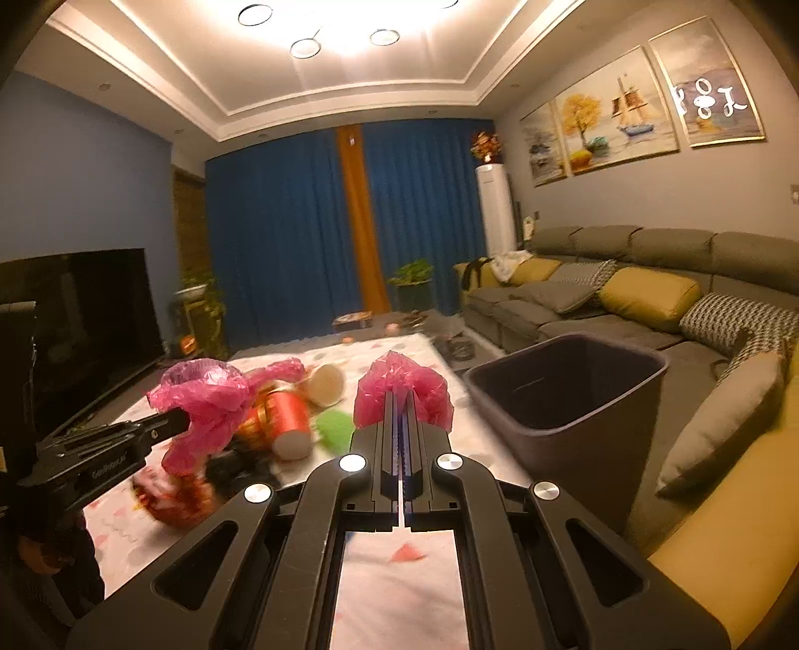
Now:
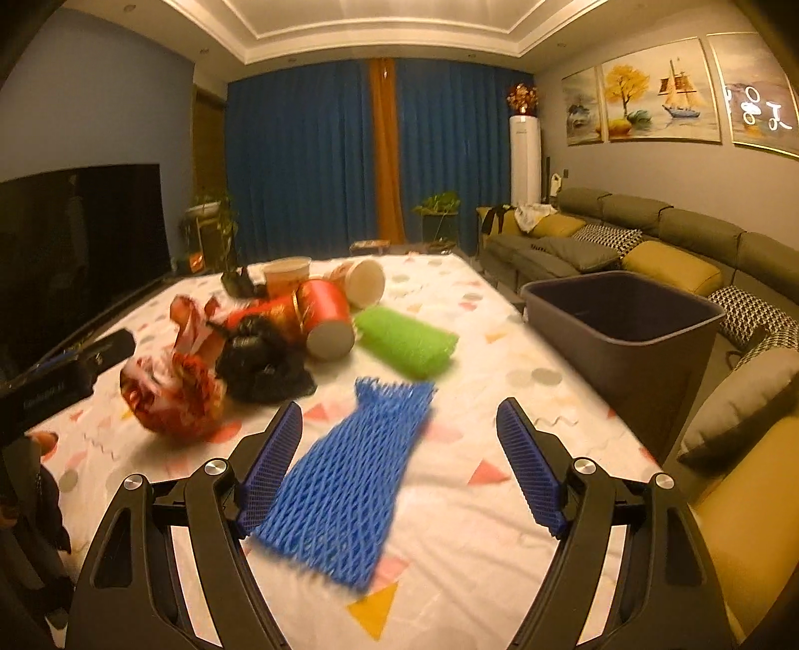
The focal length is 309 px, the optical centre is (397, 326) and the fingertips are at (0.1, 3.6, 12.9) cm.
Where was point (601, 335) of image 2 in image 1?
[519, 427]
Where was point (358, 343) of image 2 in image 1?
[318, 443]
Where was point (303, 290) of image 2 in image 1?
[269, 402]
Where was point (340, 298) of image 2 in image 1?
[300, 407]
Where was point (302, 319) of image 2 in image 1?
[269, 429]
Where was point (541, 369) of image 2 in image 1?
[475, 453]
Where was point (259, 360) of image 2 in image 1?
[235, 468]
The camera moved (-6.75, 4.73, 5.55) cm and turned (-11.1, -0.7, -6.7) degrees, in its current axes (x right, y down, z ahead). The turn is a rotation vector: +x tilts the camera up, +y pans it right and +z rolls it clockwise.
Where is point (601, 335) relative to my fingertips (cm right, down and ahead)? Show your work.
Match in image 1: (519, 427)
Lens distortion: too large to triangulate
Depth ≈ 22.5 cm
Right of the camera ≈ 17.7 cm
Down from the camera ≈ 0.8 cm
Offset = (right, down, depth) - fingertips = (17.7, 0.8, 22.5) - (0.1, 3.6, 12.9) = (17.6, -2.8, 9.6) cm
Is that point where the fingertips would close? no
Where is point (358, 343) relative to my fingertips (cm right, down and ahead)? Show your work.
Match in image 1: (318, 443)
Lens distortion: too large to triangulate
Depth ≈ 34.8 cm
Right of the camera = (x - centre x) × depth / focal length = (358 - 397) × 34.8 / 309 = -4.4 cm
Down from the camera = (y - centre y) × depth / focal length = (343 - 326) × 34.8 / 309 = 1.9 cm
Offset = (right, down, depth) - fingertips = (-4.4, 1.9, 34.8) - (0.1, 3.6, 12.9) = (-4.5, -1.7, 21.9) cm
Is that point where the fingertips would close? no
